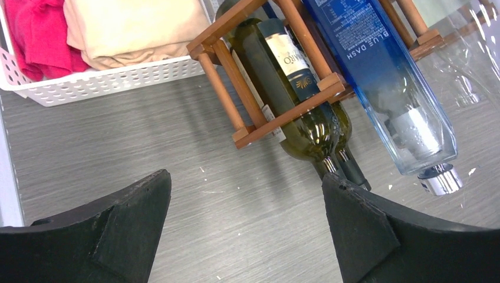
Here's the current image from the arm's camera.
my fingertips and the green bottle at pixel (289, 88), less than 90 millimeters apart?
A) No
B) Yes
A)
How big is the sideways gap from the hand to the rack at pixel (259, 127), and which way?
14 millimeters right
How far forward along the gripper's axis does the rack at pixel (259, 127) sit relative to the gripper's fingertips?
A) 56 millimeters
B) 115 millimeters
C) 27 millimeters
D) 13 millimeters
B)
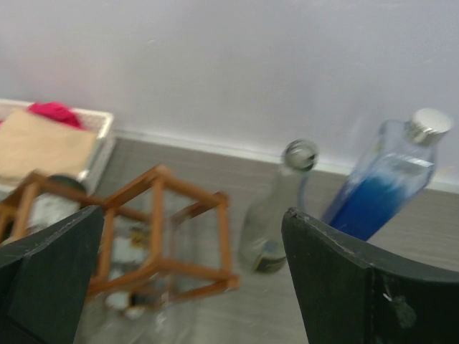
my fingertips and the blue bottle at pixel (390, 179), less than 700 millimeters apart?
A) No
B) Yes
B)
